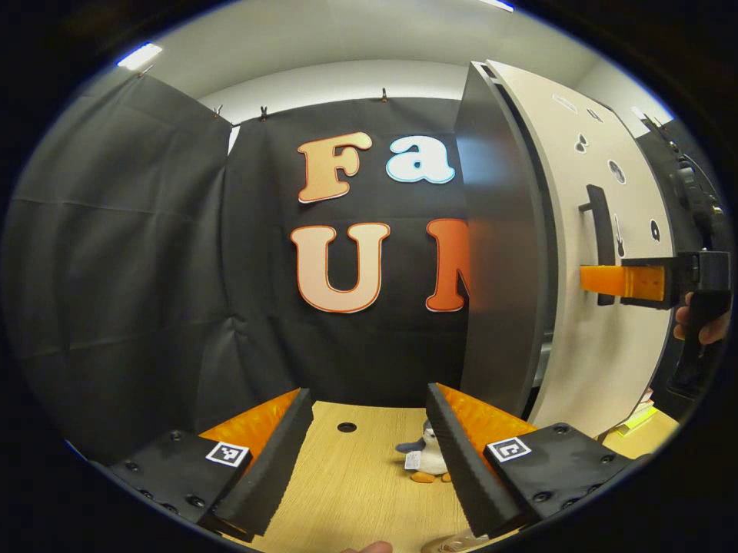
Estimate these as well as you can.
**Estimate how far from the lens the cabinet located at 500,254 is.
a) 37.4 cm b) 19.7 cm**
a

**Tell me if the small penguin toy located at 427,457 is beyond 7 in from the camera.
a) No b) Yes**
b

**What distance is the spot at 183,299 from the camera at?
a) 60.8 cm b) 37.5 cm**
a

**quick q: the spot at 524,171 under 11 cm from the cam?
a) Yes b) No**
b

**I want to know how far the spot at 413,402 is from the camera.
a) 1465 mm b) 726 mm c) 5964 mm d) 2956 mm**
b

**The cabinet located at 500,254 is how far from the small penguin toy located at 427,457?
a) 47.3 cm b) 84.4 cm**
a

